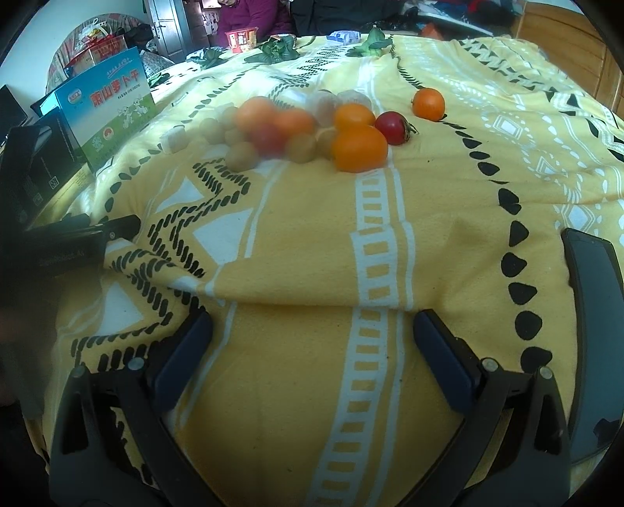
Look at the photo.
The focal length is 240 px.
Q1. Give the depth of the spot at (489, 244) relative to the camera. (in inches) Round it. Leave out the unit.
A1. 4

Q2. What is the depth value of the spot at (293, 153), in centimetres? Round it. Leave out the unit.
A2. 17

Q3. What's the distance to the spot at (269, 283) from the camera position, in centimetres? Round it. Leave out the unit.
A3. 9

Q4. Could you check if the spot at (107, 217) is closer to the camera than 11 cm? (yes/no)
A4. No.

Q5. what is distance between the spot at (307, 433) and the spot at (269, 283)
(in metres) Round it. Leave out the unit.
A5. 0.06

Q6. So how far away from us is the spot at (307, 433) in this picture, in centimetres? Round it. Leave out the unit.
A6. 6

